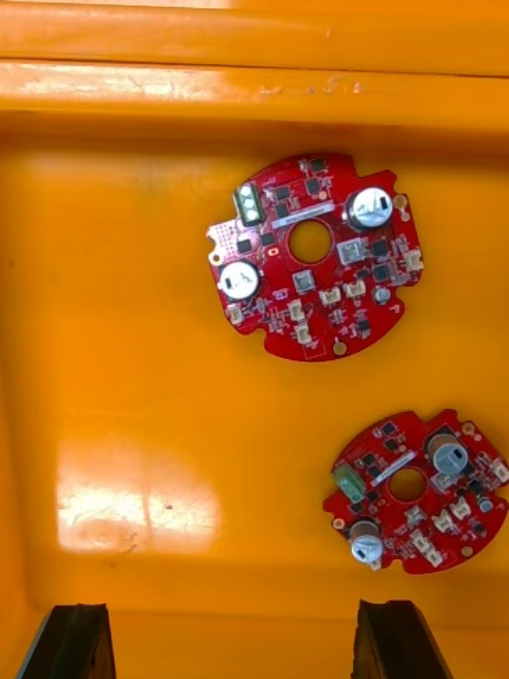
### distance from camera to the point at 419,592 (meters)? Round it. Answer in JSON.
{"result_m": 0.31}

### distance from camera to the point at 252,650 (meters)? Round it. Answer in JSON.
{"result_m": 0.30}

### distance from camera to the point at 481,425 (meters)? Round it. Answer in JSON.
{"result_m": 0.28}

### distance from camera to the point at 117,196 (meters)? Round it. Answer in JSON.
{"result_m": 0.25}

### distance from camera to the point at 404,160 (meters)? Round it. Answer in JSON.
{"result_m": 0.24}

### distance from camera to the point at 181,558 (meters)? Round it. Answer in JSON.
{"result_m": 0.31}

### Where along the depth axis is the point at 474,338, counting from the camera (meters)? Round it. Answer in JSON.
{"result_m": 0.27}

